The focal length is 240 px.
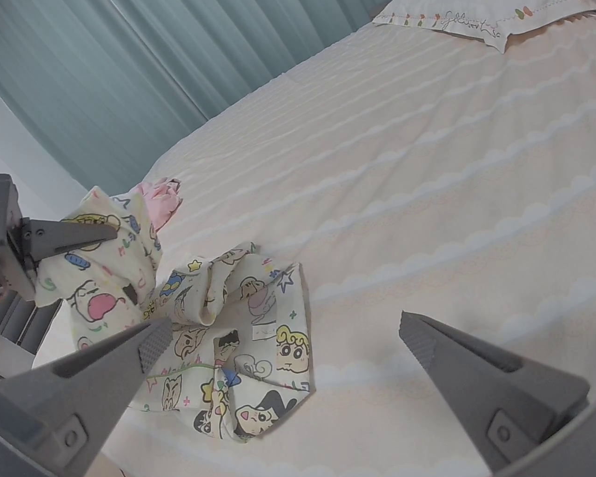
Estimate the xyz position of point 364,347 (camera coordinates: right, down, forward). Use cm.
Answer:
(5.2, 8.6, 18.1)

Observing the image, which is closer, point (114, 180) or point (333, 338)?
point (333, 338)

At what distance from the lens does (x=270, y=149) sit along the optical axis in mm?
492

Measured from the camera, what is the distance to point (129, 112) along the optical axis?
140.3cm

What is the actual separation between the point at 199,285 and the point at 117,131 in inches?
80.96

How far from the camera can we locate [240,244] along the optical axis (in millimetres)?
320

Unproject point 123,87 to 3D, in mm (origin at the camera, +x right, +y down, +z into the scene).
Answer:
(-1258, -1047, 1251)

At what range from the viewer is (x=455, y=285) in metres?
0.170

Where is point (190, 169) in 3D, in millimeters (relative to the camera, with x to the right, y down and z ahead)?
(-373, -234, 764)

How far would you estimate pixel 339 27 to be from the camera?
3.571 ft

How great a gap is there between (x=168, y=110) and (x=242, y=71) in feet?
2.043

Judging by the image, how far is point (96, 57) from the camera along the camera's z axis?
3.421 ft

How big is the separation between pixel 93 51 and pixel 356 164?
2.029 meters

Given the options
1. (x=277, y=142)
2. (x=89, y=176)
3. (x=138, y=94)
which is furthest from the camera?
(x=89, y=176)

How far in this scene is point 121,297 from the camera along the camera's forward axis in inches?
5.93

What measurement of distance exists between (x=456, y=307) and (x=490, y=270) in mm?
39

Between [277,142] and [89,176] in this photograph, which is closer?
[277,142]

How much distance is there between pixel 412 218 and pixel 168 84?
1.768 metres

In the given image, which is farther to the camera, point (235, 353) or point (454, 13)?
point (454, 13)

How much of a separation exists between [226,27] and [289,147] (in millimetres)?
1294

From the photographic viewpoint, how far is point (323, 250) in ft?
0.854

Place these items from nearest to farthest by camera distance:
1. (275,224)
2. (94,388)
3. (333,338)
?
(94,388) < (333,338) < (275,224)

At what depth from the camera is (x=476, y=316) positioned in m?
0.149
